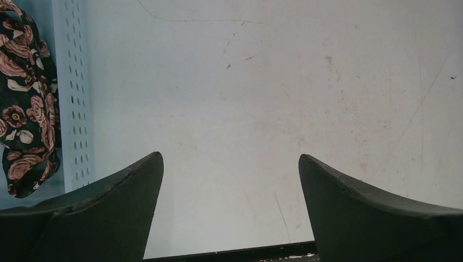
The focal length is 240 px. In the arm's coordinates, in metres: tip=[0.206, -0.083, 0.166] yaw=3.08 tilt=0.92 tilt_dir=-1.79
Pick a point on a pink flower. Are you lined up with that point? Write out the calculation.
Pink flower: at (13, 113)
Going straight down, the gripper lands at: (205, 147)
Gap right in the image ≈ -0.190 m
Gap up in the image ≈ 0.037 m
Image right, in the arm's axes = (cos(yaw), sin(yaw)) = (cos(3.08), sin(3.08)) = (-0.998, 0.062)
Image up, in the arm's axes = (-sin(yaw), cos(yaw)) = (-0.062, -0.998)
Move = gap right × image right + gap up × image up = -0.190 × (-0.998, 0.062) + 0.037 × (-0.062, -0.998) = (0.187, -0.049) m
Goal = tip + move = (0.206, -0.083) + (0.187, -0.049) = (0.393, -0.132) m
Distance to move = √(0.187² + (-0.049)²) = 0.193 m
Lined up (within 0.02 m)? 0.193 ≥ 0.02, so no
